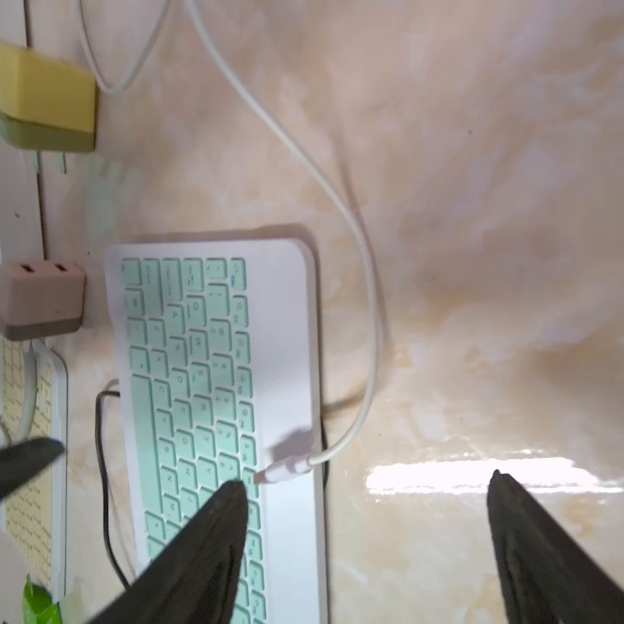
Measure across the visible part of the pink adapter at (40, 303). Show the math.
Physical span ≈ 5.1 cm
Edge pixels: (40, 260), (40, 337)
Span in pixels = 337 - 260 = 77 px
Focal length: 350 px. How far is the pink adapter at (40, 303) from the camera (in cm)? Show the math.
Depth = focal length × physical span / span in pixels = 350 × 5.1 / 77 = 23.2 cm
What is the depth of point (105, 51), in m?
0.22
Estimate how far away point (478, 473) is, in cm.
13.6
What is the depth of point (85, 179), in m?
0.24
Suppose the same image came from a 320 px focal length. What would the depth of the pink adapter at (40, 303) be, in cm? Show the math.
Depth = focal length × physical span / span in pixels = 320 × 5.1 / 77 = 21.2 cm
